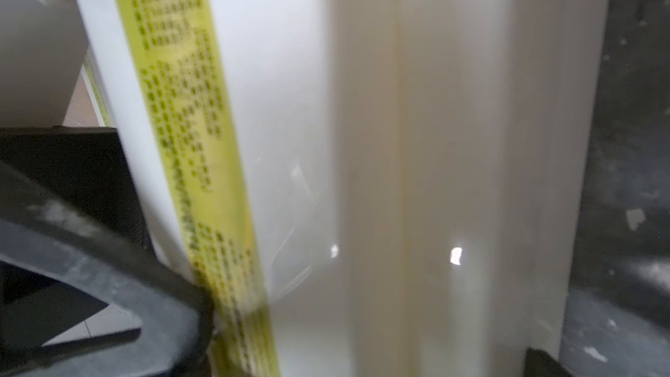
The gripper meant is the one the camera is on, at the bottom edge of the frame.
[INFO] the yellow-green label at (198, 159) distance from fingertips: 69 mm
